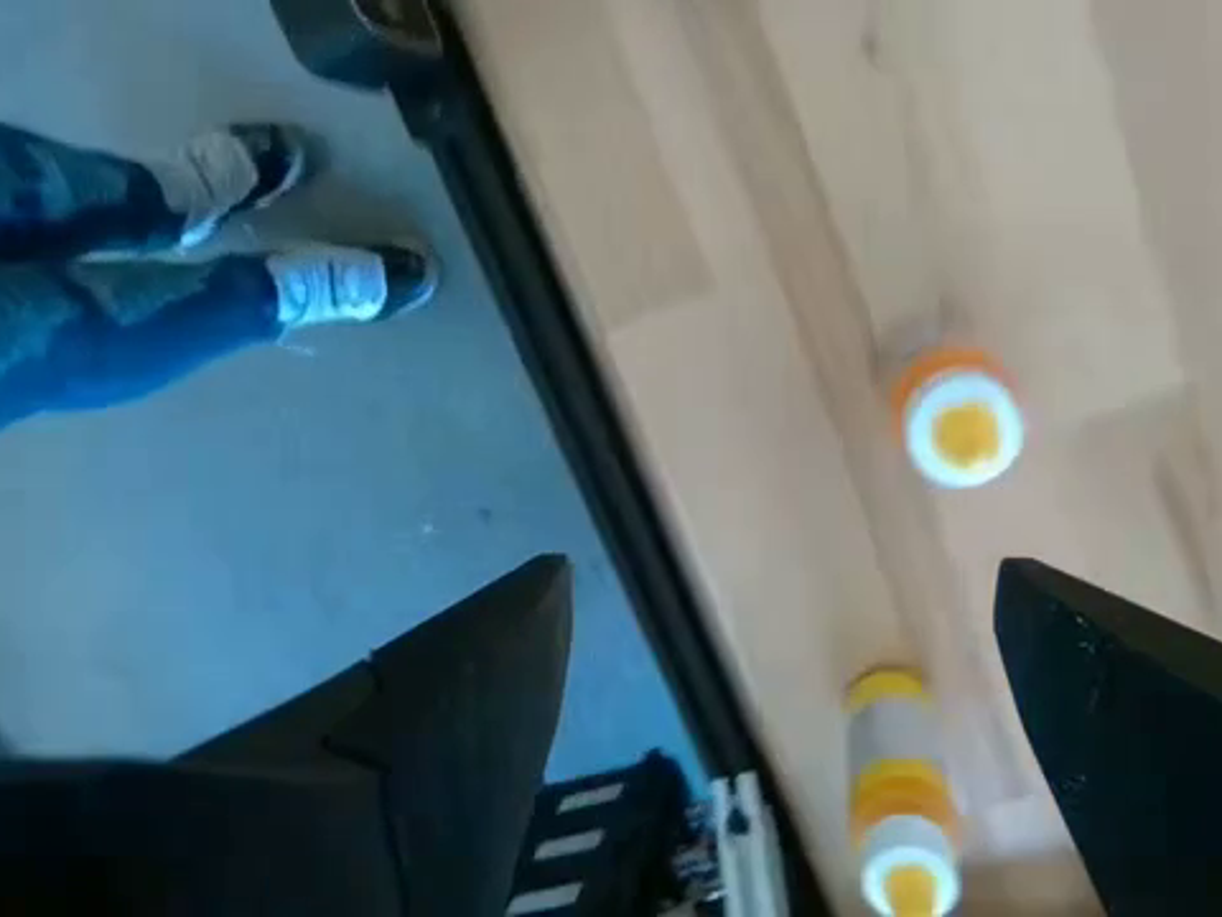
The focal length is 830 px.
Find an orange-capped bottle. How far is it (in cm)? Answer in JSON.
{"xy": [902, 811], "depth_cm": 24.7}
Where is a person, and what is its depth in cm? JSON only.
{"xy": [82, 306], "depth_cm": 78.8}
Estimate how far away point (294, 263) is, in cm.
102.0
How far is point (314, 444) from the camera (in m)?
1.257
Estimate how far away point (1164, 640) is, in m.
0.079
